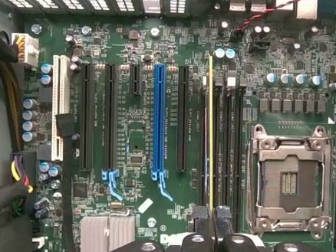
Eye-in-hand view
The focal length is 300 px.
the motherboard seen at (130, 159) camera distance: 26.4cm
the CPU socket seen at (289, 179) distance from viewpoint: 26.1cm
the spot at (104, 150) z distance from camera: 26.2cm
